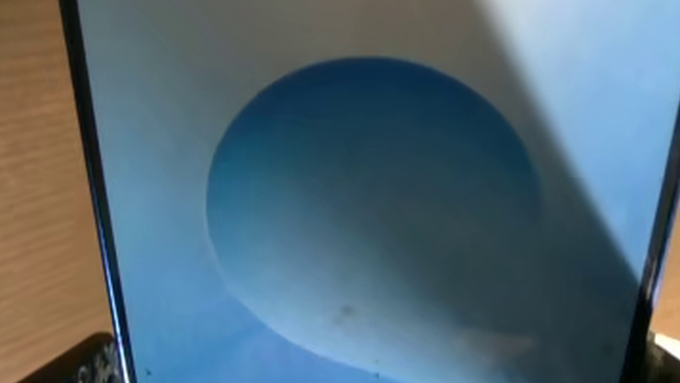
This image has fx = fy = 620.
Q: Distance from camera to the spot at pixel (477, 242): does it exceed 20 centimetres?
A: no
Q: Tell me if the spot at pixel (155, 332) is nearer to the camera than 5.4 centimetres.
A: no
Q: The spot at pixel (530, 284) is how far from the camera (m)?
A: 0.083 metres
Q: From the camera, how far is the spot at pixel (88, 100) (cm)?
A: 8.0 centimetres
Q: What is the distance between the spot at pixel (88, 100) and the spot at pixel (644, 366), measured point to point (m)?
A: 0.082 metres
